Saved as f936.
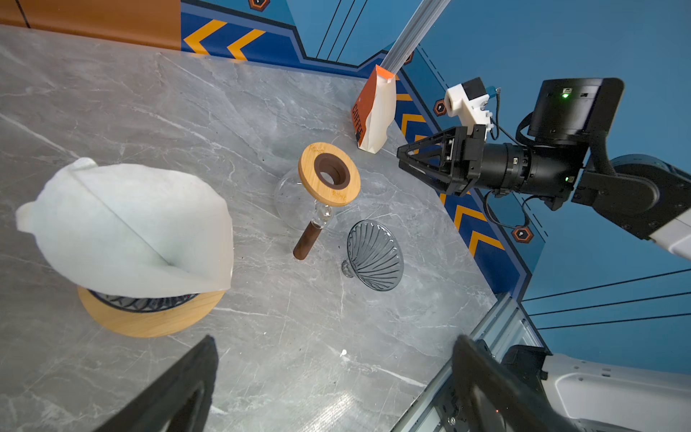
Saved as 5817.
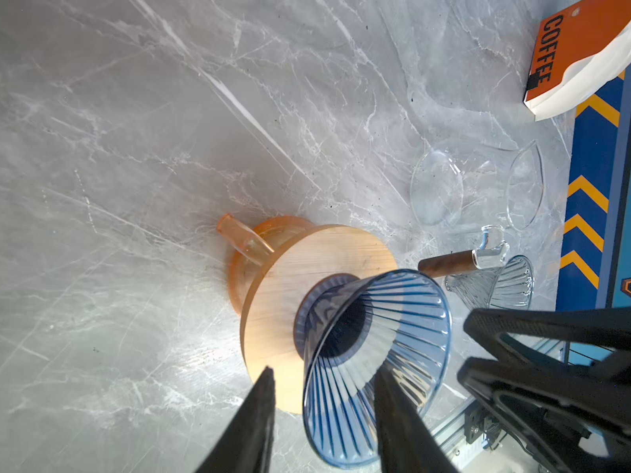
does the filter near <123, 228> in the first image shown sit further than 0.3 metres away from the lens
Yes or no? No.
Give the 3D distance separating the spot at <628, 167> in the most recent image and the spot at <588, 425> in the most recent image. About 0.710 metres, straight-line.
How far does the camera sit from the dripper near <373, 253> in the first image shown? Roughly 0.433 metres from the viewpoint.
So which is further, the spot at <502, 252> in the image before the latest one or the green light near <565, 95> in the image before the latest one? I think the spot at <502, 252> in the image before the latest one.
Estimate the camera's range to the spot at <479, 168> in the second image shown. I'd say 0.388 metres.
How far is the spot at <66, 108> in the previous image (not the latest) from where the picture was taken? I'd estimate 0.333 metres.
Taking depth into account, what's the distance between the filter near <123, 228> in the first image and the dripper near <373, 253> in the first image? I get 0.342 metres.
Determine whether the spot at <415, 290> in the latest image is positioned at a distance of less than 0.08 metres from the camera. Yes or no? No.
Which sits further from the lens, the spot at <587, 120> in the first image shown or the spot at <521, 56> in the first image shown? Looks like the spot at <521, 56> in the first image shown.
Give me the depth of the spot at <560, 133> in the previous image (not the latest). About 0.273 metres.
